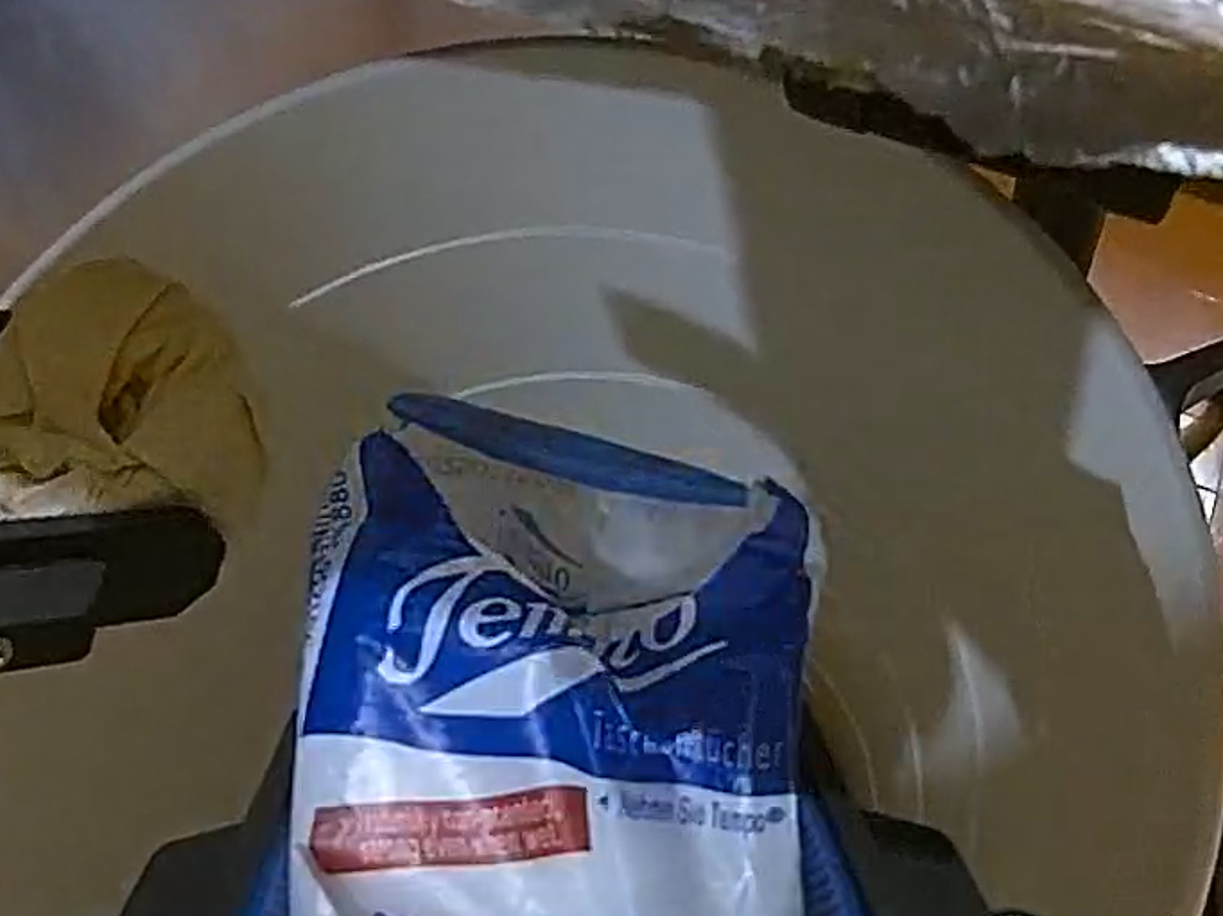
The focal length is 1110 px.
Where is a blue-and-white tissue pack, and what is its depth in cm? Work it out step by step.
Pixel: (553, 676)
Edges: (295, 768), (797, 775)
Size in pixels = √((797 - 295)² + (775 - 768)²) = 502 px
Real size ≈ 4.7 cm
Distance = focal length × real size / size in pixels = 1110 × 4.7 / 502 = 10.4 cm
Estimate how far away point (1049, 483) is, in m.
0.179
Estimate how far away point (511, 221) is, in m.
0.258
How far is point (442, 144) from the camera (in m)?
0.252
